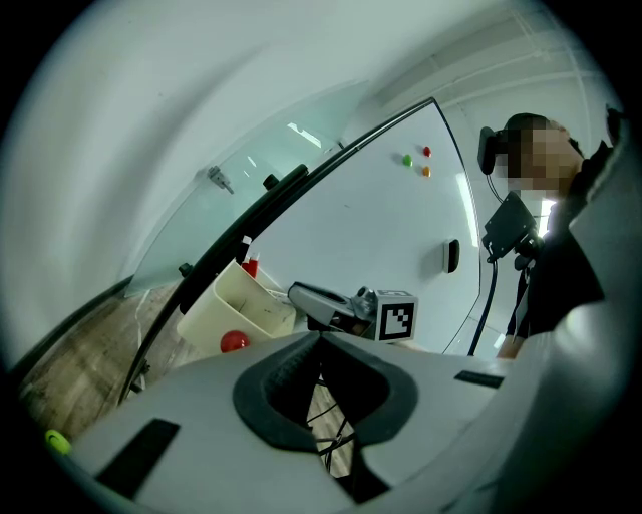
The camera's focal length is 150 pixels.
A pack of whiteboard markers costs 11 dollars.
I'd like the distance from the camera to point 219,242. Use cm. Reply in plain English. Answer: The camera is separated from point 219,242 by 19.9 cm.
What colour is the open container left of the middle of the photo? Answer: The open container is cream or off-white.
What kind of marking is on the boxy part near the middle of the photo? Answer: A black and white square tag
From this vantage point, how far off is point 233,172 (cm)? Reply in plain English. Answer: Looking through the camera, point 233,172 is about 76.0 cm away.
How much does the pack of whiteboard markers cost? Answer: The pack of whiteboard markers costs 11 dollars.
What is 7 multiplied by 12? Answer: 84
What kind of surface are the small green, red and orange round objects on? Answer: A shiny white board
